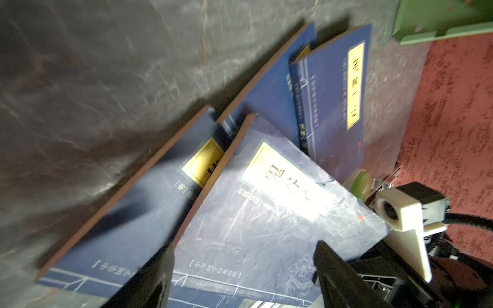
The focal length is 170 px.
Break down the path from the hand to the book @ [136, 222] into its three gripper-frame parts.
left by 6.8 centimeters, then up by 0.3 centimeters, then forward by 1.6 centimeters

If I want the jaws centered on the yellow title label @ [271, 173] vertically in the wrist view, how far up or down do I go?
up by 1.9 centimeters

With respect to the gripper, is the yellow title label @ [271, 173] located on the left or on the right?
right

What's the camera's distance to the yellow title label @ [271, 173]?
12.4 centimeters

